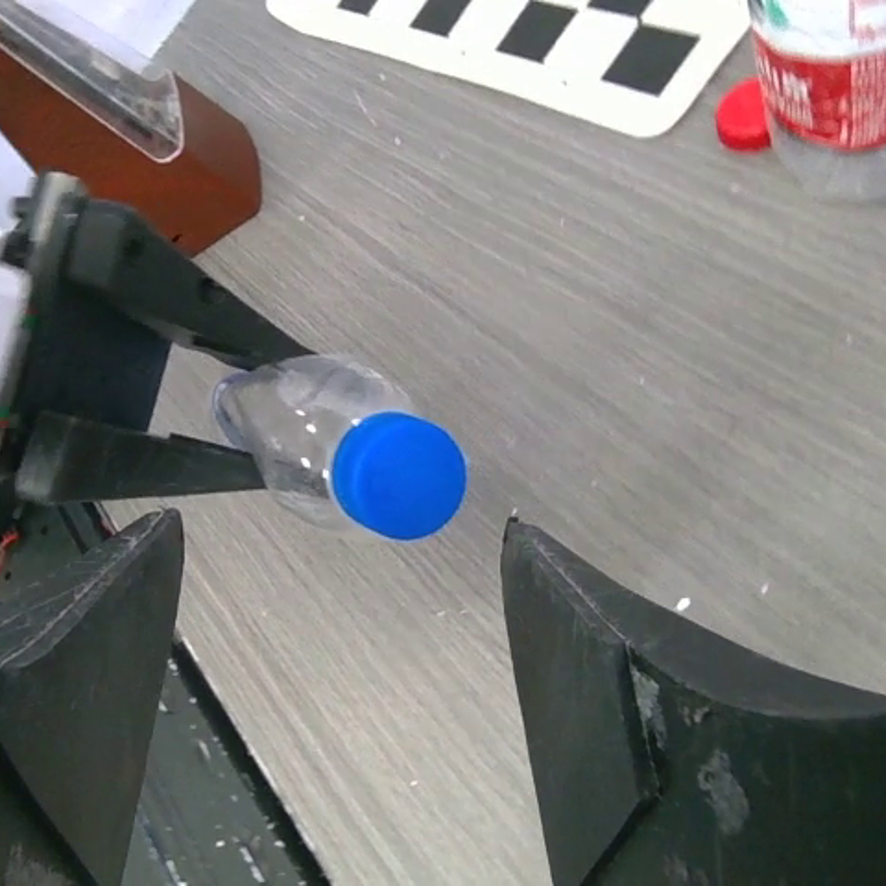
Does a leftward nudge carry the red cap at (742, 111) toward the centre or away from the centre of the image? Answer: toward the centre
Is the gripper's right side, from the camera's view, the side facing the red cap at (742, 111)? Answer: yes
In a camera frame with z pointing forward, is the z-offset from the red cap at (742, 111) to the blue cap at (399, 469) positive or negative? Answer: negative
